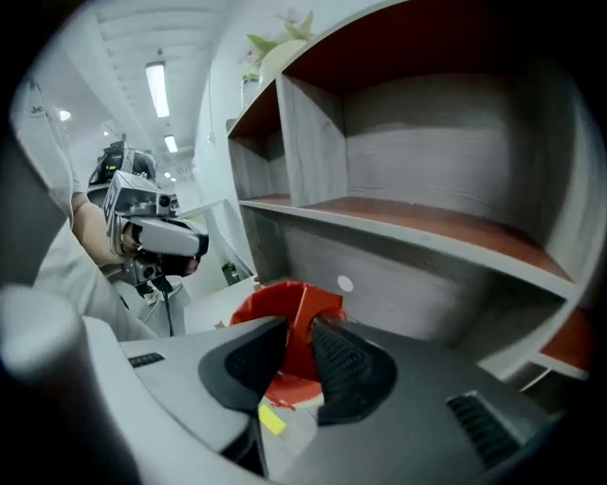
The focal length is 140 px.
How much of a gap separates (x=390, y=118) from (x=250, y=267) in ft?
3.997

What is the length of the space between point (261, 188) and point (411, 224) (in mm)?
447

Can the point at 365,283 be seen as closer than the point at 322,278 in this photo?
Yes

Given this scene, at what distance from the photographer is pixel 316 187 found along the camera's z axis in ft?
0.697

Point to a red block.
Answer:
(302, 326)

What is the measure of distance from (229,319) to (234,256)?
122.4cm

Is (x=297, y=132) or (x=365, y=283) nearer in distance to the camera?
(x=297, y=132)

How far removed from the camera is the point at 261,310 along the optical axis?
24.3 centimetres

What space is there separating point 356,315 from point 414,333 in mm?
159

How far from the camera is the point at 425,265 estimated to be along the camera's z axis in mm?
184

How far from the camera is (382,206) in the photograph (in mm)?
164

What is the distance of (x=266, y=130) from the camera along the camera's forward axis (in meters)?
0.347

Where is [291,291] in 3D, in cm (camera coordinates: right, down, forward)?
(-2.1, 9.8, 26.1)

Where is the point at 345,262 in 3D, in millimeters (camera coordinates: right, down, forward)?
(102, 54, 327)

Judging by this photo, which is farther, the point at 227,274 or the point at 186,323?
the point at 227,274

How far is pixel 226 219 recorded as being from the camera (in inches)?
50.52

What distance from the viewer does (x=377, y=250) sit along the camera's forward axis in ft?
0.823

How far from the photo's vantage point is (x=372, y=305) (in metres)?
0.300
